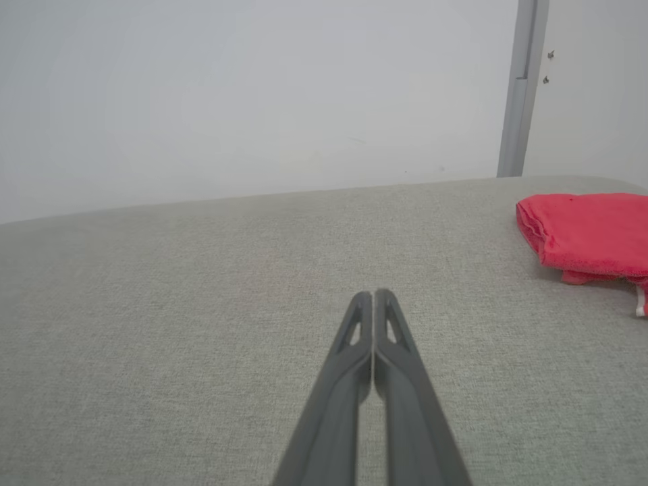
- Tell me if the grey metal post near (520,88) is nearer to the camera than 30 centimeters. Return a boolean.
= false
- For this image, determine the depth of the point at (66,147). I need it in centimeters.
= 66.1
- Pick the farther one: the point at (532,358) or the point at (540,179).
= point at (540,179)
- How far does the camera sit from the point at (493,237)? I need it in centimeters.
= 29.1
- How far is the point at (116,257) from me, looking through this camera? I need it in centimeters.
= 36.2
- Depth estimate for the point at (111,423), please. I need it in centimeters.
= 21.1
